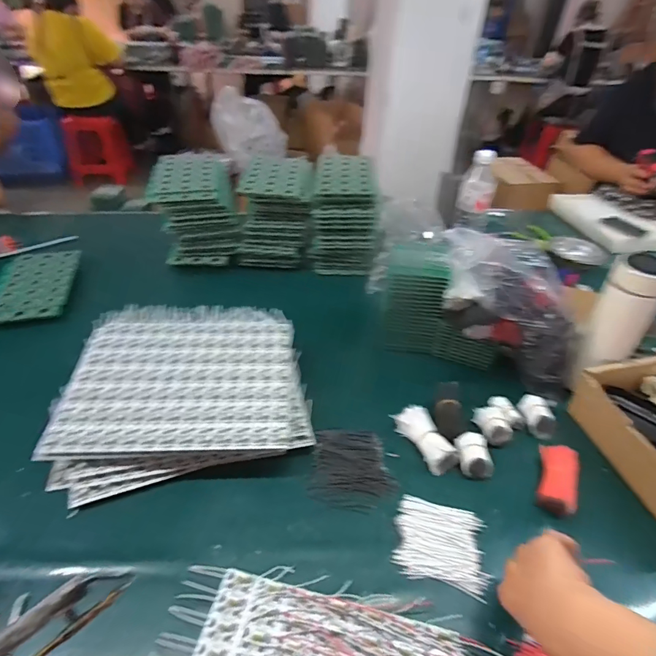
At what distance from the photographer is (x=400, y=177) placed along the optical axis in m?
1.881

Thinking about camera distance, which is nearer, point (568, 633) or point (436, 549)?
point (568, 633)

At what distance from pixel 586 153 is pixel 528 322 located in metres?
1.169

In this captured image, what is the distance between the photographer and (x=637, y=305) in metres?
0.573

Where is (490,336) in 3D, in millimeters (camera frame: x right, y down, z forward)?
(254, 14, 670)

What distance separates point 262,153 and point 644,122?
1.541 m

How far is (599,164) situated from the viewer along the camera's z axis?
55.22 inches

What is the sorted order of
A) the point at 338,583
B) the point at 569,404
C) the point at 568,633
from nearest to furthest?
1. the point at 568,633
2. the point at 338,583
3. the point at 569,404

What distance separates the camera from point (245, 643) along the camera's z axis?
16.33 inches

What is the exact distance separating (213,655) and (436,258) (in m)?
0.591

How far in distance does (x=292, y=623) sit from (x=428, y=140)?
5.816ft

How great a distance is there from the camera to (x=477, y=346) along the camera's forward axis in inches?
27.65

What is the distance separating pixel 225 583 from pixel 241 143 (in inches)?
77.78

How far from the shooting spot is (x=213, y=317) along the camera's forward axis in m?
0.720

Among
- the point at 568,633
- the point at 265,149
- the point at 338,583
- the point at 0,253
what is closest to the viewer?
the point at 568,633

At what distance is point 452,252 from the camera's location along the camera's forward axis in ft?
2.290

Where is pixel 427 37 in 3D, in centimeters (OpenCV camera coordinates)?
(35.7, -104.5, 154.7)

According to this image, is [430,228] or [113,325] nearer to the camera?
[113,325]

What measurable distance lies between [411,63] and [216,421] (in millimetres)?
1617

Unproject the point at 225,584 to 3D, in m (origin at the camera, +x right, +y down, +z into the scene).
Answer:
(-0.109, 0.272, 0.456)

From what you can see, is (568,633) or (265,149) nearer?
(568,633)

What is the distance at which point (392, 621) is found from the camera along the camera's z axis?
432mm

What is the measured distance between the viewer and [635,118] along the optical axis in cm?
127.5
